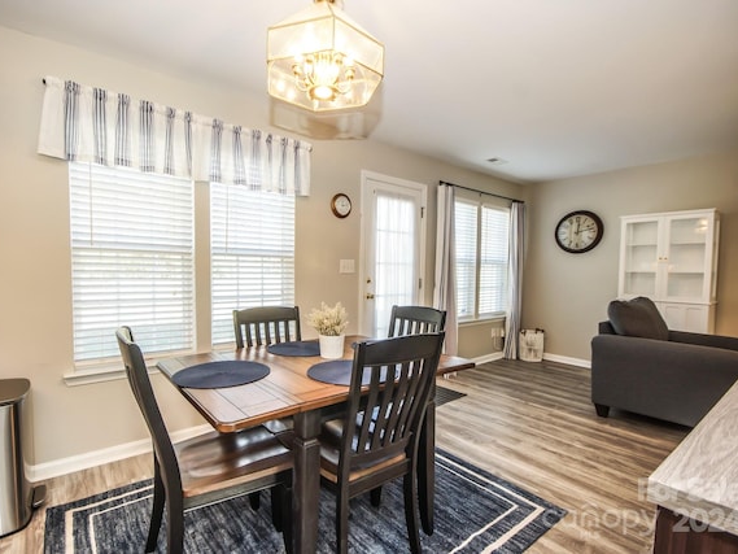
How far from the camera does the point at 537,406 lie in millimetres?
3526

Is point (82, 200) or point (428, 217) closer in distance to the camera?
point (82, 200)

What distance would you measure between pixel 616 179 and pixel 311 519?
201 inches

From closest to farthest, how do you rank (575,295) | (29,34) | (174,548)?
(174,548) → (29,34) → (575,295)

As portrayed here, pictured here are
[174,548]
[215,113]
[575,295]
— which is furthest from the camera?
[575,295]

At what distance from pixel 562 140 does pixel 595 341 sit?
74.9 inches

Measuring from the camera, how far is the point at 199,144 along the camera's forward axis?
2.56m

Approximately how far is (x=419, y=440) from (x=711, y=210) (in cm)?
410

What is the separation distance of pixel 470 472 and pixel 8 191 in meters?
3.10

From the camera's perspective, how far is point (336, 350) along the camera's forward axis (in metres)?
2.00

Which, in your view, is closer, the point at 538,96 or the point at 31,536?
the point at 31,536

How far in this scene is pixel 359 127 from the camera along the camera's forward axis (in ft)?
11.0

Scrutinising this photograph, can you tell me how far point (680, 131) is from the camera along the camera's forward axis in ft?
11.4

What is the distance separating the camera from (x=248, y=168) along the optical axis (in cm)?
279

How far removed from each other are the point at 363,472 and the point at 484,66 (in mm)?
2376

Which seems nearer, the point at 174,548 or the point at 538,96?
the point at 174,548

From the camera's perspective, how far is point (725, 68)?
2.39m

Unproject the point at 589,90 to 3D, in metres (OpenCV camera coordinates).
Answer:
(1.52, -1.29, 2.67)

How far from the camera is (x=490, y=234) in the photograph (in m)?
5.16

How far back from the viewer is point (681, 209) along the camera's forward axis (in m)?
4.32

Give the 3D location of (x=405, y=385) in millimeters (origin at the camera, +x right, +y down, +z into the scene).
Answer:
(140, 428, 1497)

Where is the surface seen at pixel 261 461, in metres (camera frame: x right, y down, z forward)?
(-0.43, 0.74, 1.51)

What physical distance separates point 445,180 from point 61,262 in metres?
3.72
